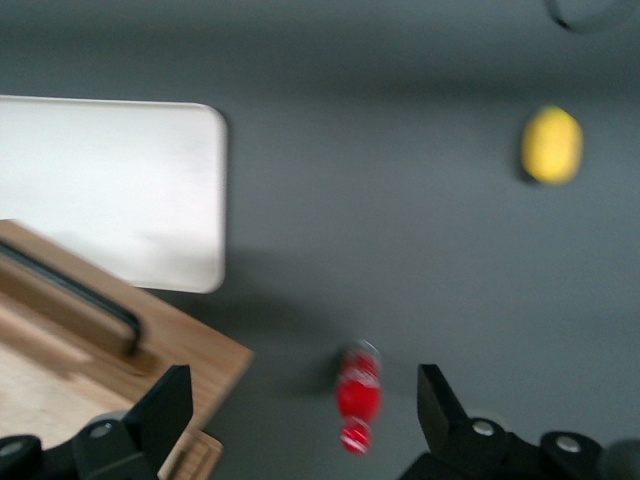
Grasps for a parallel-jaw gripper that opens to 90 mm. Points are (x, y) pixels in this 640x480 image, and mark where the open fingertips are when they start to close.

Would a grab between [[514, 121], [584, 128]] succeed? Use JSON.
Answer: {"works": true}

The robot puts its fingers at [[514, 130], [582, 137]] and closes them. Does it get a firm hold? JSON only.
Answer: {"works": true}

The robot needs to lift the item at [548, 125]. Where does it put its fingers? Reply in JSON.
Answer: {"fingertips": [[515, 138], [578, 139]]}

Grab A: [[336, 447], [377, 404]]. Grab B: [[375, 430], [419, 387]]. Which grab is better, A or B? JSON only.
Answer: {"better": "A", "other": "finger_hits_object"}

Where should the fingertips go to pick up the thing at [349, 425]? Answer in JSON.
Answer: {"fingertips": [[326, 434], [379, 406]]}

